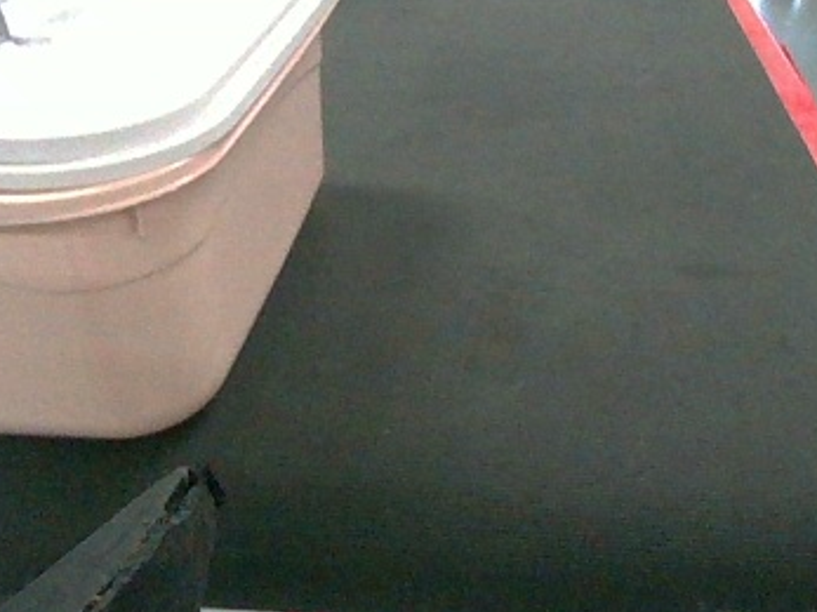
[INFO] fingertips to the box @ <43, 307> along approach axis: 0.24 meters.
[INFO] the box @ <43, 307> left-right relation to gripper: Left.
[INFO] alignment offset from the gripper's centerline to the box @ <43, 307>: Left by 0.19 meters; down by 0.12 meters.
